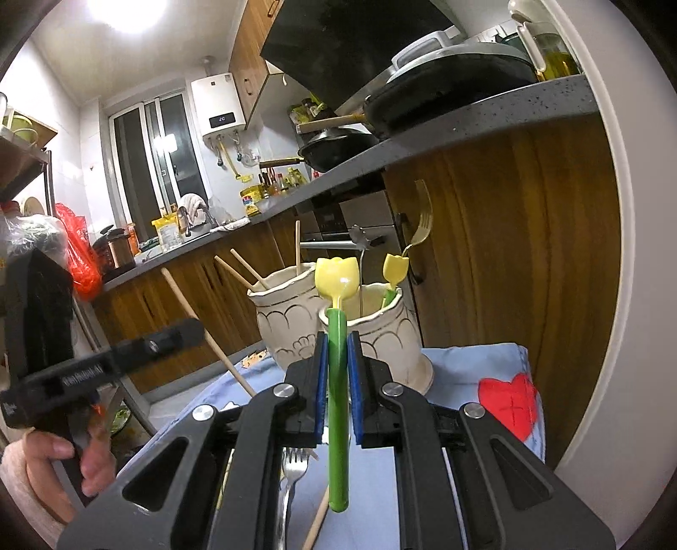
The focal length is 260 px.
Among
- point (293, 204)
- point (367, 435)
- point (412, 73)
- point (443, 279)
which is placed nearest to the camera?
point (367, 435)

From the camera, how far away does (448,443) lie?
0.06 m

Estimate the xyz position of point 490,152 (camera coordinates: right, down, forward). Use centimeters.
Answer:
(20.7, -16.7, 27.6)

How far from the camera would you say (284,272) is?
0.31 meters

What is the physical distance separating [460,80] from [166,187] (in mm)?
2159

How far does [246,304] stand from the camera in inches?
56.31

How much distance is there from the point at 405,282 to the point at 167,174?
6.776ft

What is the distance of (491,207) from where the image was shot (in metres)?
0.32

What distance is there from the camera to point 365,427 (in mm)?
66

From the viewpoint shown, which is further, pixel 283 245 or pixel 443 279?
pixel 283 245

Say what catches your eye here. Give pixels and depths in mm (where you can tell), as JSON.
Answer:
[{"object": "grey kitchen counter", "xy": [487, 127], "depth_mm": 239}, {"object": "window", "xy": [157, 161]}, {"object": "blue cloth", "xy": [478, 372], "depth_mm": 237}, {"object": "white water heater", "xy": [220, 106]}, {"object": "cream ceramic utensil holder", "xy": [372, 339], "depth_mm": 208}, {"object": "tulip spoon", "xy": [337, 339], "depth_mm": 119}]

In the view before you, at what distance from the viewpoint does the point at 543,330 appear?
0.968 feet

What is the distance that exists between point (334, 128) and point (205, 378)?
5.006 feet

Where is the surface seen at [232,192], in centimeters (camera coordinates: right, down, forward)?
(-77.7, -63.4, 177.7)

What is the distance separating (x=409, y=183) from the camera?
439mm

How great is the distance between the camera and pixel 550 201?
22.8 centimetres

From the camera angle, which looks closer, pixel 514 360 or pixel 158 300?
pixel 514 360

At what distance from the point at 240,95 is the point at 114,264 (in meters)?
1.47
